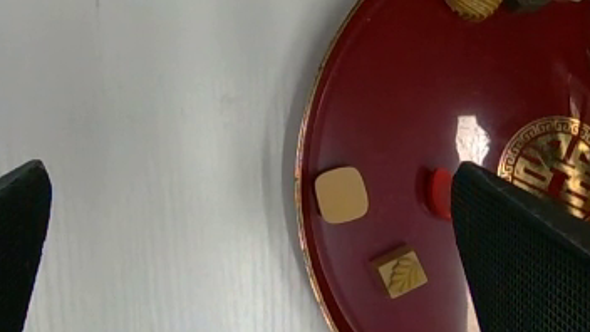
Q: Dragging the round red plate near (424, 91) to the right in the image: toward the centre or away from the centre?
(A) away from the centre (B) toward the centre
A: (A)
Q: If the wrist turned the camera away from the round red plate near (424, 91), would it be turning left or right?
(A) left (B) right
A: (A)
